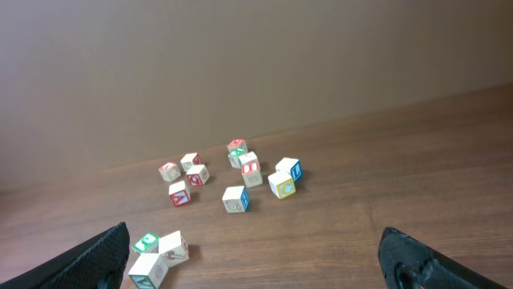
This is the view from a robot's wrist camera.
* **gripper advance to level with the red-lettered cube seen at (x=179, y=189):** 312mm.
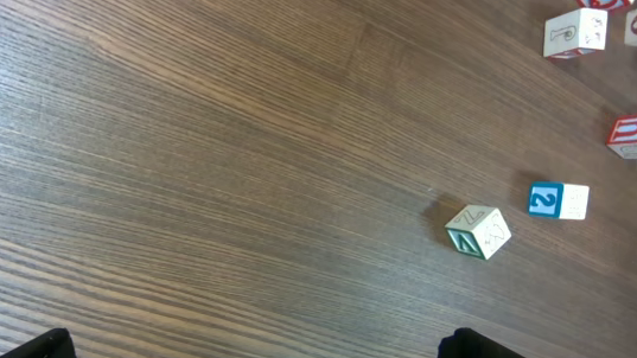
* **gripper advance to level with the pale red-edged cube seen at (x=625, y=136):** 282mm.
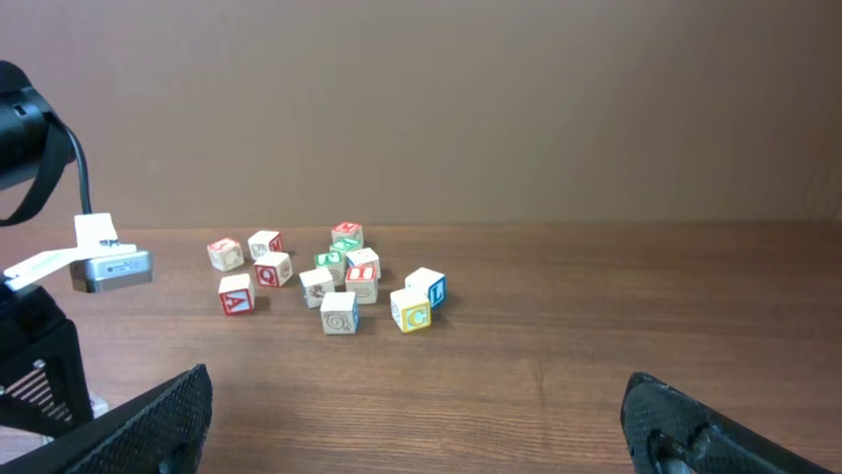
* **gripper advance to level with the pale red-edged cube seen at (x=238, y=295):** 303mm.
